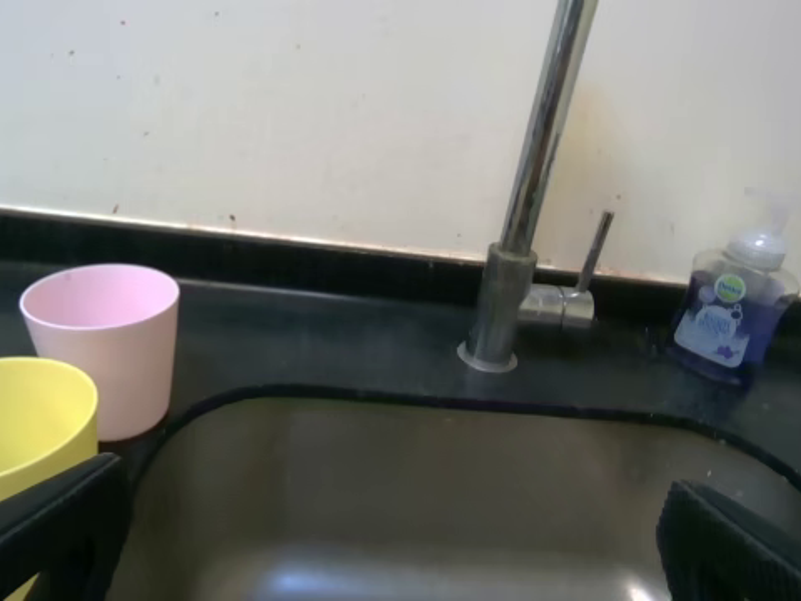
**Question:** If the aim is to nudge the soap bottle near 743,289 so it ends up further from the pink cup, should the gripper contact the soap bottle near 743,289 on its right or left side from the camera's perspective?
**Answer:** left

**Question:** Does moving the pink cup a short way to the right in the image take it farther from the soap bottle near 743,289?
**Answer:** no

